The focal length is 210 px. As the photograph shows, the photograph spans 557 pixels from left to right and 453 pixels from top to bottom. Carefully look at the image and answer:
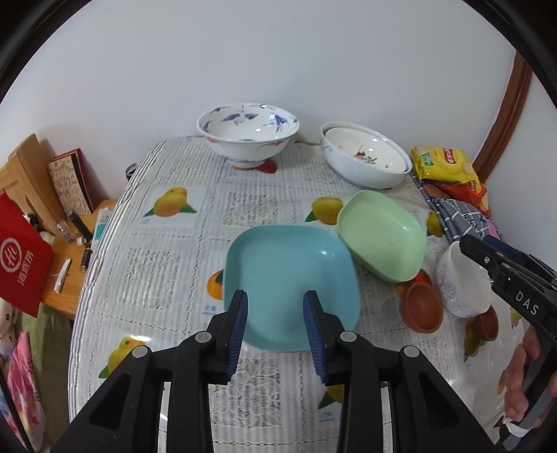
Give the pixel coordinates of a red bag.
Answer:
[20,261]

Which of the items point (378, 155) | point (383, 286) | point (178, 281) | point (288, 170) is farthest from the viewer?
point (378, 155)

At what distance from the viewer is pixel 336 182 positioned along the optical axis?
1.230 feet

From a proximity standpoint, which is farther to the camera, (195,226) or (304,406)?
(195,226)

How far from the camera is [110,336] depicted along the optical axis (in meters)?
0.178

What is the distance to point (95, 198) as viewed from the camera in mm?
519

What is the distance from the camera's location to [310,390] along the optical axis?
0.179 m

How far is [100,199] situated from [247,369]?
705 millimetres

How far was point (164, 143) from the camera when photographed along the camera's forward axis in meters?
0.407

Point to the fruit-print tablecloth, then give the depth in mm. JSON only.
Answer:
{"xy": [167, 264], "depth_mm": 244}

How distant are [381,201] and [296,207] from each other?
146 mm

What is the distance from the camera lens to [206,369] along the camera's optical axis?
6.5 cm

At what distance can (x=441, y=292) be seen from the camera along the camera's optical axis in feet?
0.755

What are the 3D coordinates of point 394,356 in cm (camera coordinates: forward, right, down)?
(6.6, 4.7, 4.5)

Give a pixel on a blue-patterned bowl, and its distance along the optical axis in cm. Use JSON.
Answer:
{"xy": [247, 134], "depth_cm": 39.8}

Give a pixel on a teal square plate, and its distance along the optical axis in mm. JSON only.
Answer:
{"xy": [289, 275], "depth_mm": 245}

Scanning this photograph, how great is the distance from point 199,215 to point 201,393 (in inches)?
10.62

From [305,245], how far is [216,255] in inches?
4.39

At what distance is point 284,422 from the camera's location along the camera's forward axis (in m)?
0.157

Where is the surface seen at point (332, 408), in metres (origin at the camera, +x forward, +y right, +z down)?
(0.167, 0.059, 0.171)

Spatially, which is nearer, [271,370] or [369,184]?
[271,370]
